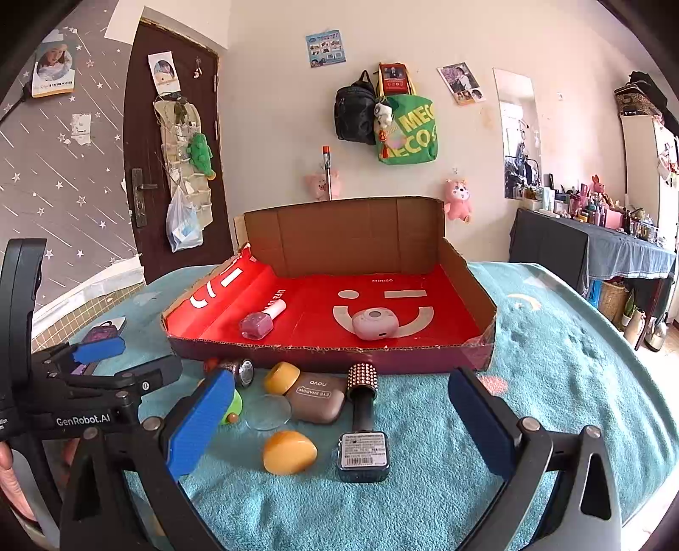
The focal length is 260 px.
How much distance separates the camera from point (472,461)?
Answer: approx. 13.8 cm
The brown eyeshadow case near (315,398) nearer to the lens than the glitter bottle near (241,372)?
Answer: yep
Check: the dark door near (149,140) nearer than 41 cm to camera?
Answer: nope
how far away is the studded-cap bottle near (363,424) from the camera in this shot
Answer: approx. 17.4 cm
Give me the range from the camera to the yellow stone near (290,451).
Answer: approx. 14.3 cm
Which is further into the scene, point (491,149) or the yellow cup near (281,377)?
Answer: point (491,149)
